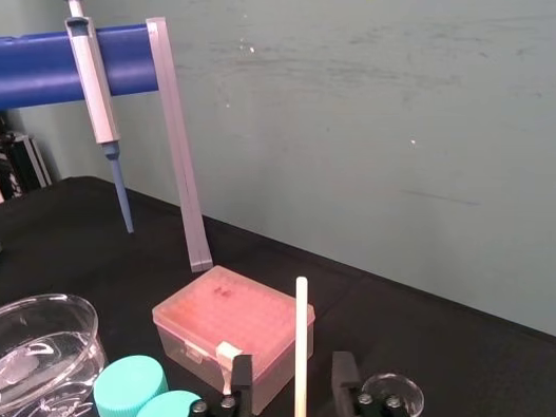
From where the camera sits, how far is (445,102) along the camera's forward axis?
2.032 feet

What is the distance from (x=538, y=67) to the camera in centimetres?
53.4

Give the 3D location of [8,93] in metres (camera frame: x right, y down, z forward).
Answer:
(-0.270, -0.116, 0.412)

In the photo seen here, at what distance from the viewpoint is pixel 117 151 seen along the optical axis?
1.413 feet

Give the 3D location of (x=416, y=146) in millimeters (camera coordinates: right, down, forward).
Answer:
(221, -99, 674)

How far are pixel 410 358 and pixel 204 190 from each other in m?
0.781

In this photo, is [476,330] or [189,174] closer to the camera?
[476,330]

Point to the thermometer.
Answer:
[299,364]

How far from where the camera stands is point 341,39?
67.6 centimetres

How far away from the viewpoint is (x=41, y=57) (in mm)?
414

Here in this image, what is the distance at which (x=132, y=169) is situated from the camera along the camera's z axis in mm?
1251

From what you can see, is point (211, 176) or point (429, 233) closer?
point (429, 233)

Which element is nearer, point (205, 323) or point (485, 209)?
point (205, 323)

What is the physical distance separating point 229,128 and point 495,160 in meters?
0.529

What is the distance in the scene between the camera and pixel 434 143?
2.146 feet

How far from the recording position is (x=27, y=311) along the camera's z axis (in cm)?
26.8

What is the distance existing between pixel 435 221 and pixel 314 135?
0.263 m

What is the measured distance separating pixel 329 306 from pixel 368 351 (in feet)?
0.229
